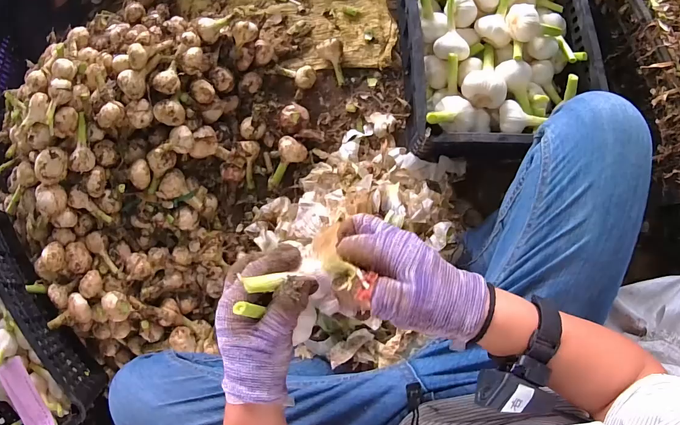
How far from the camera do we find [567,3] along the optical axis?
0.481 m

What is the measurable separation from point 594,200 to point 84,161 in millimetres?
722

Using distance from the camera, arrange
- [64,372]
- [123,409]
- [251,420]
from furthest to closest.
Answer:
[64,372]
[123,409]
[251,420]

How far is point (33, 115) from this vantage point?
1.514 feet

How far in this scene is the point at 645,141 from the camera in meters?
0.296

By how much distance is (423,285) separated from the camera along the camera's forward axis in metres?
0.250

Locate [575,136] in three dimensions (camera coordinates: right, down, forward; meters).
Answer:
(0.242, -0.077, 0.325)

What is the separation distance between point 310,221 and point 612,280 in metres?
0.413

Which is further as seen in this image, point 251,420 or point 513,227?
point 513,227

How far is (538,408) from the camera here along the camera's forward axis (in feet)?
0.787

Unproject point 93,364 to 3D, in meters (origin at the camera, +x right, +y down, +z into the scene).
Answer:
(-0.528, 0.330, 0.627)

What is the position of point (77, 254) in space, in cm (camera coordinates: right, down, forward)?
(-48.4, 8.2, 56.4)

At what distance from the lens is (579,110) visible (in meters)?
0.326

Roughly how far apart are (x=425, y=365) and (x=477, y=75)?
1.268 ft

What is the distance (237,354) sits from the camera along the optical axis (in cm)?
27.0

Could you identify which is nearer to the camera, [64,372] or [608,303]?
[608,303]

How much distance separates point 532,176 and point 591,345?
197 mm

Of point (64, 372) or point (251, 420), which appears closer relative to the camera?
point (251, 420)

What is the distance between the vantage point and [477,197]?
68.9 centimetres

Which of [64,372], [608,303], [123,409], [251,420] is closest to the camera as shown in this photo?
[251,420]

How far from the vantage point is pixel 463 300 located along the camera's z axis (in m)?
0.252

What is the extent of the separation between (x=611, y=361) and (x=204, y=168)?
70.8 centimetres

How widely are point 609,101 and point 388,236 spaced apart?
279 millimetres
